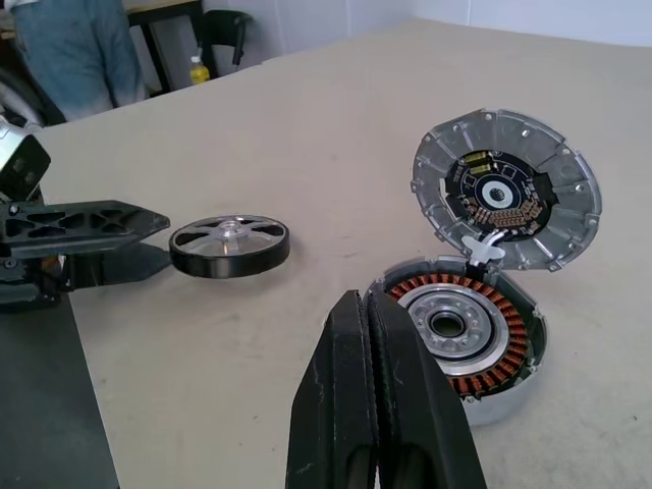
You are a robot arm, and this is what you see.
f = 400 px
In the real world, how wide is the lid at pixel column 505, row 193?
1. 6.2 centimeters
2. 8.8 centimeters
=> 2
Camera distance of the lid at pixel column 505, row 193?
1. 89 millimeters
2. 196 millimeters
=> 2
